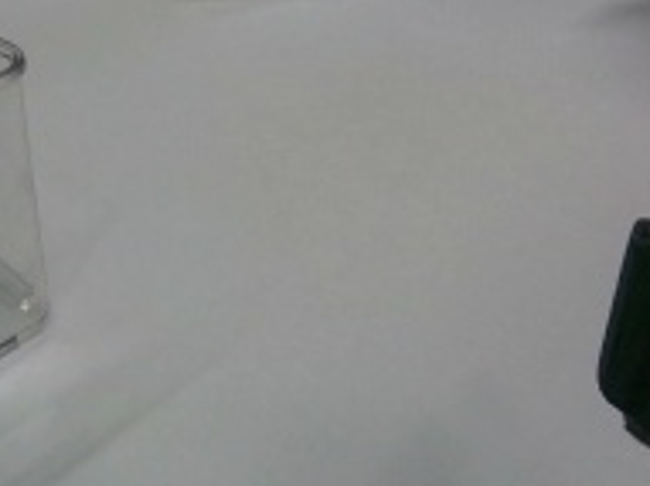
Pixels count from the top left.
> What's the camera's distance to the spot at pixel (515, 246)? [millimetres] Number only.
252
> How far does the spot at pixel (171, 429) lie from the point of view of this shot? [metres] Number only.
0.177
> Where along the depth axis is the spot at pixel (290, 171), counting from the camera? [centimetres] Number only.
27.1
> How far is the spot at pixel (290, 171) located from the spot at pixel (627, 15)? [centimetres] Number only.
24.8
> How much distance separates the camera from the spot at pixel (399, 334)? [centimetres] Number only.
21.4
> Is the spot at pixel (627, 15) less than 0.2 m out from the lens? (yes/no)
no
